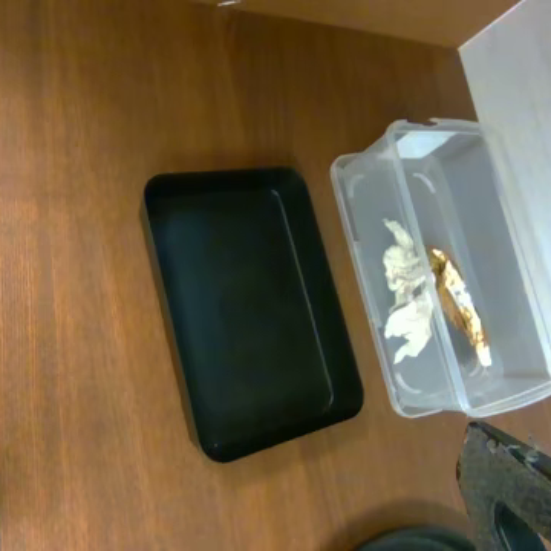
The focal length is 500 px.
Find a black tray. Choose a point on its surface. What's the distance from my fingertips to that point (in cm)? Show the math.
Where the fingertips would meet: at (219, 452), depth ≈ 9.5 cm
Black tray: at (247, 283), depth ≈ 52.1 cm
Ahead = object depth - fingertip depth = 52.1 - 9.5 = 42.6 cm
Right of the fingertips ≈ 2.5 cm
Down from the fingertips ≈ -2.6 cm
Total distance = sqrt(ahead^2 + right^2 + down^2) = sqrt(42.6^2 + 2.5^2 + (-2.6)^2) = 42.8 cm
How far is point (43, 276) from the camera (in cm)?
44.0
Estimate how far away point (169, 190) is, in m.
0.500
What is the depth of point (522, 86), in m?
0.698
